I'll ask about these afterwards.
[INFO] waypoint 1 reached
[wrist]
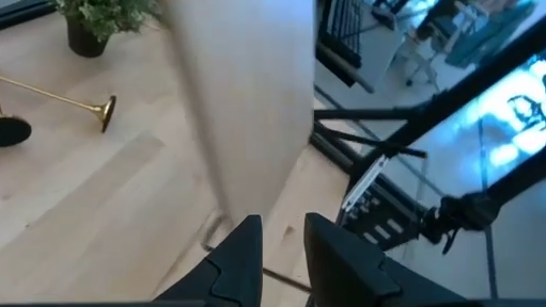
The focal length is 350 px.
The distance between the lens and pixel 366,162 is 84 cm.
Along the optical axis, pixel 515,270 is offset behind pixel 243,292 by 269 cm.
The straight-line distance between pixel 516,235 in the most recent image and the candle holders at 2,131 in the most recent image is 368 cm.
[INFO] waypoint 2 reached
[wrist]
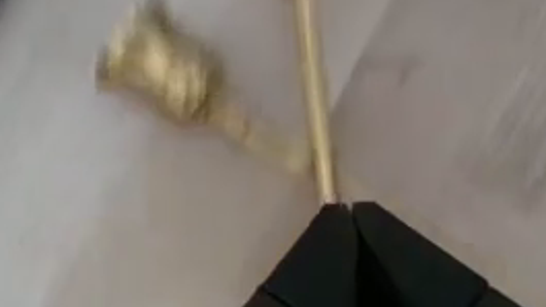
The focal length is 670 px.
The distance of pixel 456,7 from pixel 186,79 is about 9 cm.
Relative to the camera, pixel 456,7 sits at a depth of 22 cm.
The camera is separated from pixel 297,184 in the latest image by 22 cm.
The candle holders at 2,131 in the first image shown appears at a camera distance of 45 cm.
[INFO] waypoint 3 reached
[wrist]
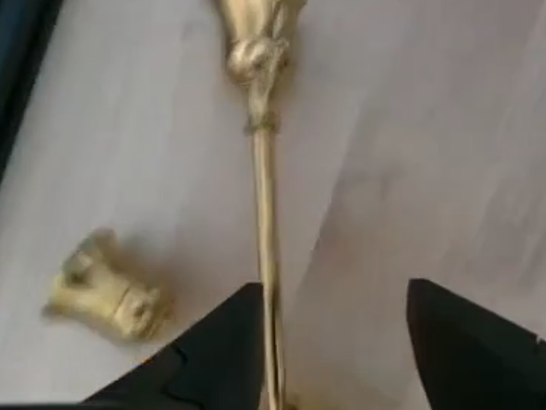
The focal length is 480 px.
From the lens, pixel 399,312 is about 16 cm away.
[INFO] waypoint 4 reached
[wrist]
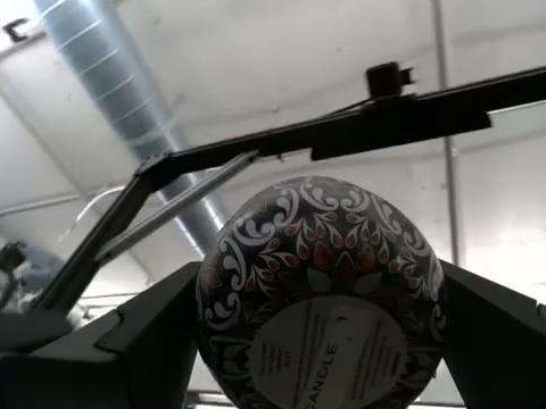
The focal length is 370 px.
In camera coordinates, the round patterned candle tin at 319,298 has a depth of 8 cm.
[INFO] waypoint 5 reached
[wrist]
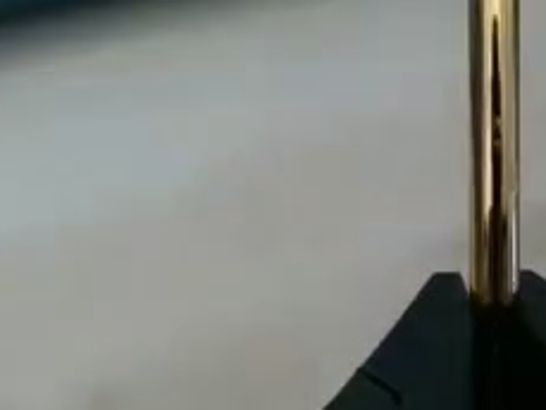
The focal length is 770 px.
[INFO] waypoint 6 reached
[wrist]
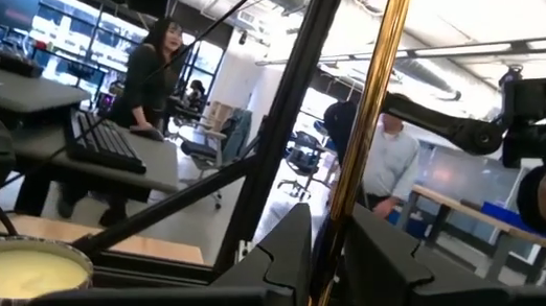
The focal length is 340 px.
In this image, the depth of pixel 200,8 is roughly 463 cm.
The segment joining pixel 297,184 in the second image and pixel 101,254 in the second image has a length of 7 cm.
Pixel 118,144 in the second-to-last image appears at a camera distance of 27 cm.
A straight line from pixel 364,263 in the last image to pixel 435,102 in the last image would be 528 cm long.
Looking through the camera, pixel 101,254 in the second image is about 21 cm away.
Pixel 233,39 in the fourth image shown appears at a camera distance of 145 cm.
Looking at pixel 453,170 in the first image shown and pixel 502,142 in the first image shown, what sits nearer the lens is pixel 453,170 in the first image shown.
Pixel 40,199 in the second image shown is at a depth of 21 cm.
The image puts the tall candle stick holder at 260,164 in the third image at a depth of 16 cm.
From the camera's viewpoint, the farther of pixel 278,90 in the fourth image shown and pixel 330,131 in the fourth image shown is pixel 278,90 in the fourth image shown.
